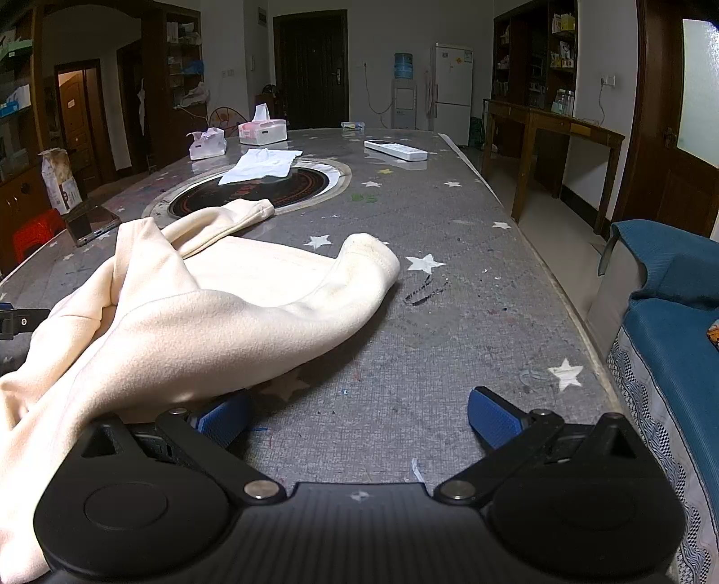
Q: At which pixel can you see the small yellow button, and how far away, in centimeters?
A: I don't see any small yellow button in this image.
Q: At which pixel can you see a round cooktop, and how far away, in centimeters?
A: (x=256, y=191), 42.9 centimeters
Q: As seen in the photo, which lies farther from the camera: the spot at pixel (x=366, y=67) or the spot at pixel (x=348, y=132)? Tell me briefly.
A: The spot at pixel (x=366, y=67) is the more distant one.
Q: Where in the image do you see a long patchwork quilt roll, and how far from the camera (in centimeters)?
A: I don't see the long patchwork quilt roll anywhere in the frame.
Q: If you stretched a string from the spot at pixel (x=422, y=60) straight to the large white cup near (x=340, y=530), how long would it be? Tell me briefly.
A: I don't see any large white cup in this image.
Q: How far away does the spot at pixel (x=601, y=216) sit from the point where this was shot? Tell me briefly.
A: 186.0 centimeters, roughly.
